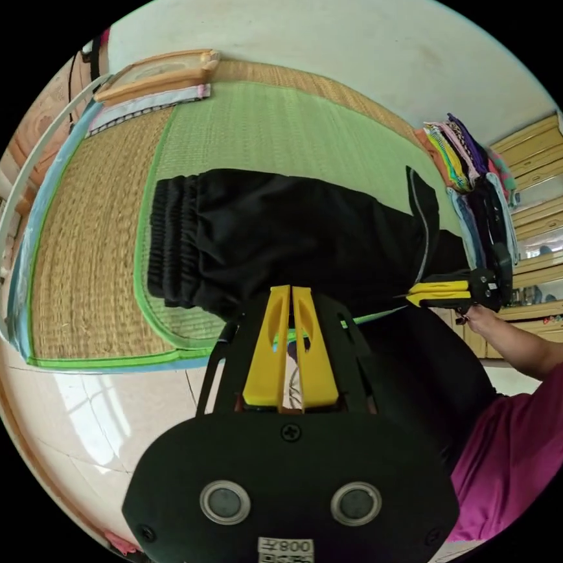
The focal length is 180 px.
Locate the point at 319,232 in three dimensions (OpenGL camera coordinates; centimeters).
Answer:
(8.6, 11.5, -40.5)

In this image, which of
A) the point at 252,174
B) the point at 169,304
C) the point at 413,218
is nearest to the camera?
the point at 169,304

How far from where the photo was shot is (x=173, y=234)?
28.6cm

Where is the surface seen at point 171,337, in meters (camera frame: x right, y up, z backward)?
(-0.200, -0.097, -0.283)

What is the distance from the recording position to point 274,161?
0.428 meters

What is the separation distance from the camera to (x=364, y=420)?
0.044 metres

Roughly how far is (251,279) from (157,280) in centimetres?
16.6

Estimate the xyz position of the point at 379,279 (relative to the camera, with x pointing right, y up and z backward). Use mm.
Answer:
(257, 8, -434)

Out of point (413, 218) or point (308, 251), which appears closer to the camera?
point (308, 251)

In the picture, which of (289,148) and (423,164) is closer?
(289,148)

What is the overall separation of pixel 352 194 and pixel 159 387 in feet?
4.311

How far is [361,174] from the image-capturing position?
1.716 ft

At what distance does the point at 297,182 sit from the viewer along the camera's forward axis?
0.419 metres

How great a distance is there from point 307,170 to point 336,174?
3.98 inches

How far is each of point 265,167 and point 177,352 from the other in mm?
463

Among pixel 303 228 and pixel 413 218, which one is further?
pixel 413 218

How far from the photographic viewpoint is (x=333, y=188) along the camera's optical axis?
454 mm

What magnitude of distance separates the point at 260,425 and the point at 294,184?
1.518ft

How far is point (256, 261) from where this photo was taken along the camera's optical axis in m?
0.336

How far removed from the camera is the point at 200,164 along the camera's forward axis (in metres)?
0.369

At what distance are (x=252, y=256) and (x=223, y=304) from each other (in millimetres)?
103

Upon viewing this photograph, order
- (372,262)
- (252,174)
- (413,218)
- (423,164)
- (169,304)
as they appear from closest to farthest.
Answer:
(169,304)
(252,174)
(372,262)
(413,218)
(423,164)

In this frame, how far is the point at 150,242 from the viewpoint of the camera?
0.279 metres
